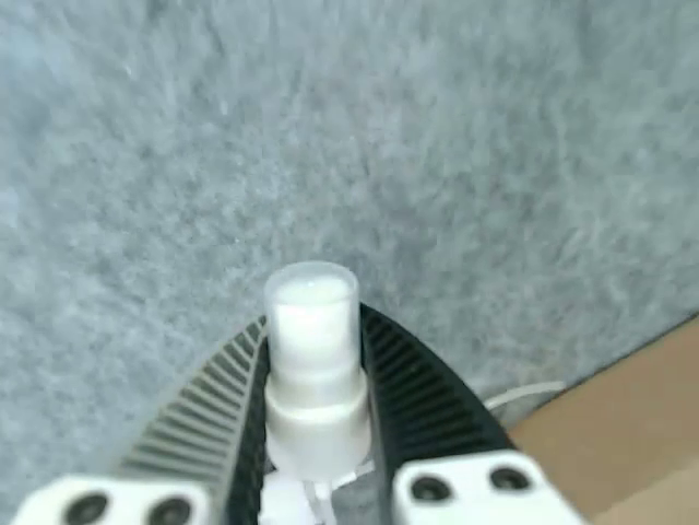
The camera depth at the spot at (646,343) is 181 mm.
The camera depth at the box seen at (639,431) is 159 mm.
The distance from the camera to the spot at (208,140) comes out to 146 mm.
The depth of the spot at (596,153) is 150 mm.
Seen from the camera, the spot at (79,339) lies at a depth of 165 mm.
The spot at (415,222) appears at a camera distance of 156 mm.
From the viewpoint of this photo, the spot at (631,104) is 145 mm away.
